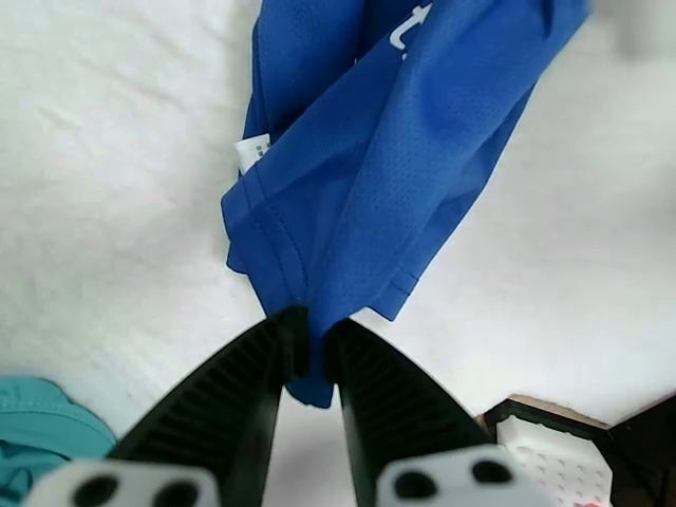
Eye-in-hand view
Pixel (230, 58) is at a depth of 17.9cm.
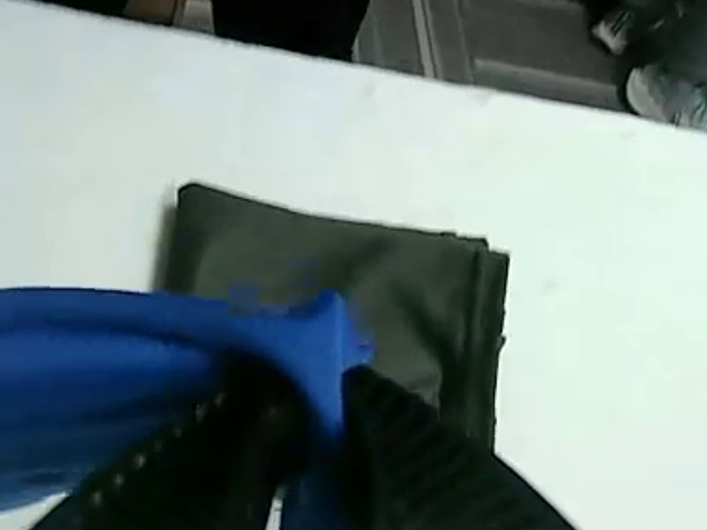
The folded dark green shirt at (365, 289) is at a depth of 41.9cm.
